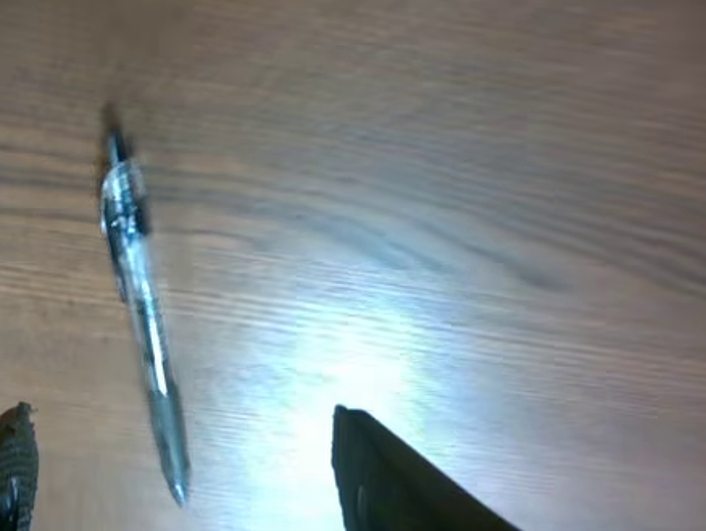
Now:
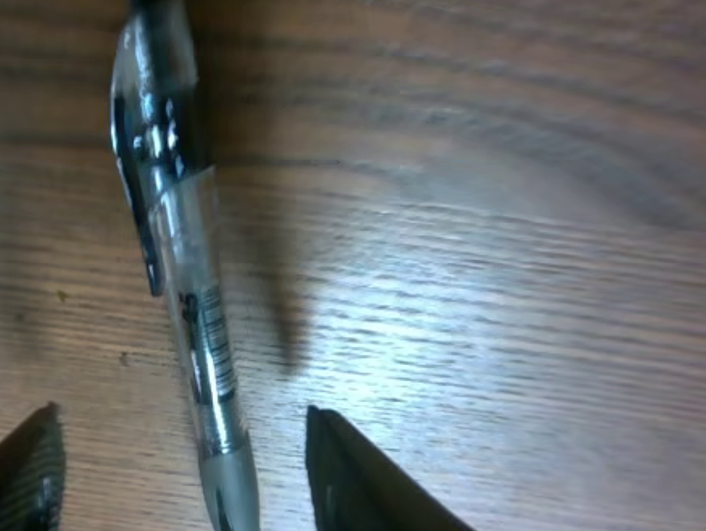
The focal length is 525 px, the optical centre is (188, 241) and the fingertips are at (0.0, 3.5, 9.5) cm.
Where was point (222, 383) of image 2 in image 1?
[161, 352]
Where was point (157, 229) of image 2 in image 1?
[124, 266]
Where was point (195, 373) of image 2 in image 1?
[143, 344]
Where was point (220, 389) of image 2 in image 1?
[161, 356]
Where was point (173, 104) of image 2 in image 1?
[133, 206]
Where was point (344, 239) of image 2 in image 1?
[223, 273]
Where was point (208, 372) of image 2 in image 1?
[152, 344]
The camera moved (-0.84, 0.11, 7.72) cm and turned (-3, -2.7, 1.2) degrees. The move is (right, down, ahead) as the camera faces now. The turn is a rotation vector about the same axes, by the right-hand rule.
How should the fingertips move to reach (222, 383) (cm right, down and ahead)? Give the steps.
In image 1: (161, 352)
Lens distortion: small
Without the rotation = (161, 352) rotated by (3, 2.7, -1.2) degrees = (188, 324)
Parallax in y = 324 - 383 = -59 px
Pixels from centre = 324 - 241 = 83 px
Depth = (focal length · move down - pixels from centre · move ahead) / parallax = (525 · 0.11 - 83 · 7.72) / (-59) = (57.75 - 640.76) / (-59) = -583.01 / (-59) = 9.9 cm
Right of the camera = (x - centre x) · depth / focal length = (222 - 188) · 9.9 / 525 = 0.6 cm
Down from the camera = (y - centre y) · depth / focal length = (383 - 241) · 9.9 / 525 = 2.7 cm
Offset = (right, down, depth) - fingertips = (0.6, 2.7, 9.9) - (0.0, 3.5, 9.5) = (0.6, -0.8, 0.4) cm
Between the fingers? maybe
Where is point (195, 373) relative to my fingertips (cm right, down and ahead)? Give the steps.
In image 1: (143, 344)
Lens distortion: small
Without the rotation = (143, 344) rotated by (3, 2.7, -1.2) degrees = (170, 316)
Parallax in y = 316 - 373 = -57 px
Pixels from centre = 316 - 241 = 75 px
Depth = (focal length · move down - pixels from centre · move ahead) / parallax = (525 · 0.11 - 75 · 7.72) / (-57) = (57.75 - 579) / (-57) = -521.25 / (-57) = 9.1 cm
Right of the camera = (x - centre x) · depth / focal length = (195 - 188) · 9.1 / 525 = 0.1 cm
Down from the camera = (y - centre y) · depth / focal length = (373 - 241) · 9.1 / 525 = 2.3 cm
Offset = (right, down, depth) - fingertips = (0.1, 2.3, 9.1) - (0.0, 3.5, 9.5) = (0.1, -1.2, -0.4) cm
Between the fingers? maybe
